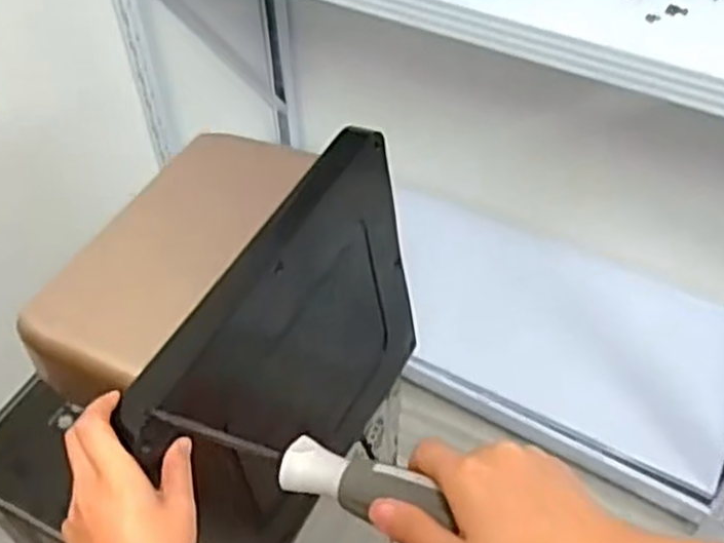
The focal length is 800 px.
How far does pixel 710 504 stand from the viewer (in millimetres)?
1427

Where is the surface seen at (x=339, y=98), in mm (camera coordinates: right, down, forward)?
(-53, -418, 1915)

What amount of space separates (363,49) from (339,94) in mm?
131

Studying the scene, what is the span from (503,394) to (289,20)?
3.089 feet

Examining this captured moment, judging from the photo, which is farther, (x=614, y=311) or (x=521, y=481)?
(x=614, y=311)

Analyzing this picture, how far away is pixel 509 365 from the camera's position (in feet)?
5.294

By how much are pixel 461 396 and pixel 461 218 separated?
14.27 inches

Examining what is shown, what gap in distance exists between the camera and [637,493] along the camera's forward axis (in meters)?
1.512

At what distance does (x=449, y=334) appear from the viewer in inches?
64.60

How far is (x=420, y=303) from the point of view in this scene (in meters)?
1.646

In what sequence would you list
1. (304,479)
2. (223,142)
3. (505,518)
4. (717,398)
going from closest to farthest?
(505,518), (304,479), (223,142), (717,398)

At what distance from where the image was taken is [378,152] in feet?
2.155

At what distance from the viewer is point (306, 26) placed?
1807mm

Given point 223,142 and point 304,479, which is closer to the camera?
point 304,479

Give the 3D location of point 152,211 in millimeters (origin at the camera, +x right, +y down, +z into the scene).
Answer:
(-160, -46, 615)

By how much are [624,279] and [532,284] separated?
18.9 cm

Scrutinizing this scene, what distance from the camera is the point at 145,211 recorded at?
0.612m

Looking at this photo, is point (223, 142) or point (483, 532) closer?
point (483, 532)

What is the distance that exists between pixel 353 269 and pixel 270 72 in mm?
1253

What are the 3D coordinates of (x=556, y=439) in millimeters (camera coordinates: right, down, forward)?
(378, 325, 1569)

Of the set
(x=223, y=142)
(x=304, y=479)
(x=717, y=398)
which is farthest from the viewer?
(x=717, y=398)

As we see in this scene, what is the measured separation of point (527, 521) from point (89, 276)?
371 millimetres

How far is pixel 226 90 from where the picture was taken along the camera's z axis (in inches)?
68.22
